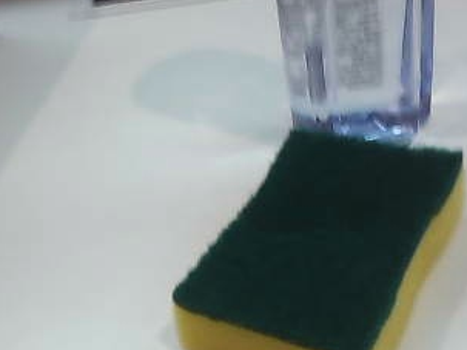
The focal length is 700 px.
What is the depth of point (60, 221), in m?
0.33
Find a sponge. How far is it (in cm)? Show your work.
Pixel: (298, 299)
Edge pixels: (241, 213), (414, 296)
Apparent size = √((414 - 241)² + (296 - 213)²) = 192 px
True size ≈ 6.8 cm
Distance = focal length × true size / apparent size = 700 × 6.8 / 192 = 24.8 cm
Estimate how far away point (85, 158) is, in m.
0.37
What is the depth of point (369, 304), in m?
0.22
